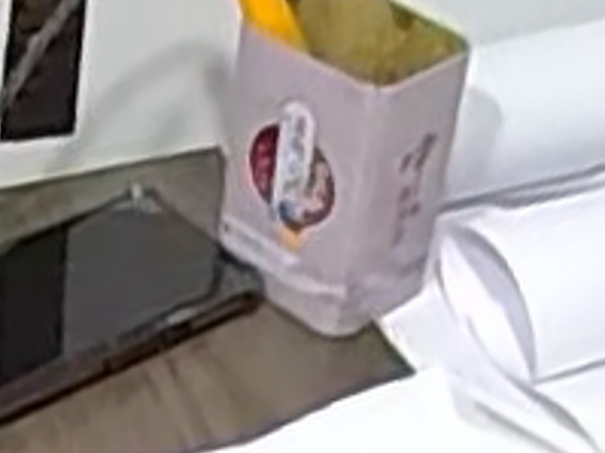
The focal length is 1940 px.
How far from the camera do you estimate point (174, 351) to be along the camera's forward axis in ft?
2.448

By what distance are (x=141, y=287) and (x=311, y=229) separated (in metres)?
0.093

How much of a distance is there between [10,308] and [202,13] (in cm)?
14.6

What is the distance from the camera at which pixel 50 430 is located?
2.358 ft

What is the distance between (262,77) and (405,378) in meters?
0.124

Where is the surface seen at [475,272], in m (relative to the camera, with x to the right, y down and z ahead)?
(0.068, 0.018, 0.766)

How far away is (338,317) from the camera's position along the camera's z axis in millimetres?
749

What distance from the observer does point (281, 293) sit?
2.478 feet

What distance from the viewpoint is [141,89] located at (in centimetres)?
84.0

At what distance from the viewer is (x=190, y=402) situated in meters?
0.744

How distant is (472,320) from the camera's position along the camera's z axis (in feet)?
2.519

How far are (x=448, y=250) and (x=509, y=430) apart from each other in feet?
0.328

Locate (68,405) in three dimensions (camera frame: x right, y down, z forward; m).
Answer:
(-0.087, 0.067, 0.718)

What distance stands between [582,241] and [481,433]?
0.353 ft

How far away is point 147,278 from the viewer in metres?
0.801

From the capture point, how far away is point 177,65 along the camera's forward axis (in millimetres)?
838

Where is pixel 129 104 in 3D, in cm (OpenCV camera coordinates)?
(-7.6, -5.3, 84.6)
